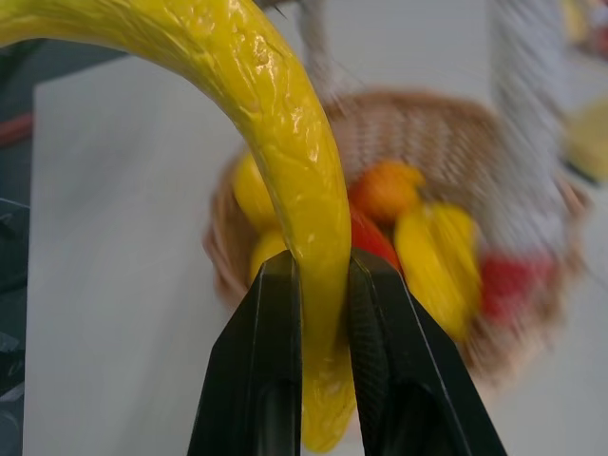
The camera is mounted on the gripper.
Operator: How far does the camera sit from the spot at (334, 202) (m)? Answer in JSON.
Robot: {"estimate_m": 0.081}
Operator: Give me the direct distance from the spot at (286, 76) to the spot at (348, 369). (in m) Answer in JSON.
Robot: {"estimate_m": 0.071}
Operator: quick q: the spot at (363, 389) farther from cam than the spot at (371, 108)? Answer in JSON.
Robot: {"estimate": false}
Operator: What's the range from the camera to the spot at (211, 16) (m)? Answer in JSON.
Robot: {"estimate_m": 0.070}
Operator: Order the spot at (286, 76) and the spot at (376, 119) by distance to the camera: which is closest? Answer in JSON.
Robot: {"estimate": "spot at (286, 76)"}
Operator: Along the viewing direction, how far away is the spot at (348, 369) (m)? Answer in JSON.
Robot: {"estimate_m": 0.094}
